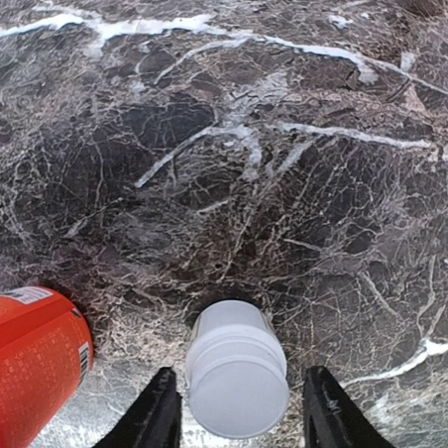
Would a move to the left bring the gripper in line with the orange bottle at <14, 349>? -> Yes.
